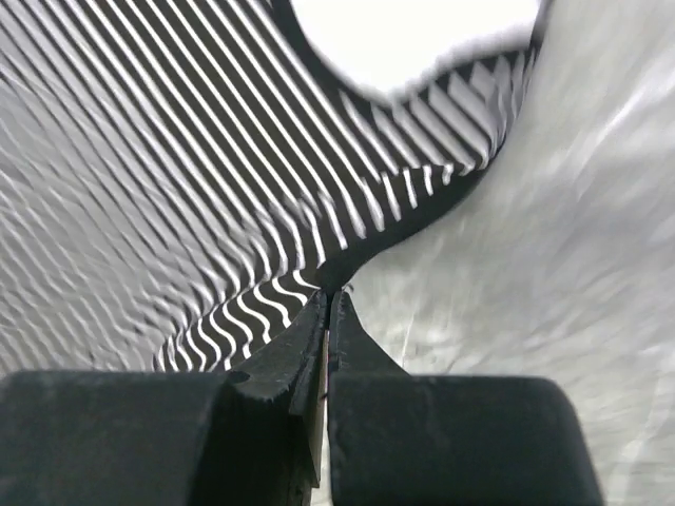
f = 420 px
What depth does the camera see pixel (238,100) at?
Answer:
9.2 inches
Depth estimate for pixel (359,69), please.
Answer:
9.0 inches
is pixel (401,358) closer than 22 inches to the camera
Answer:
yes
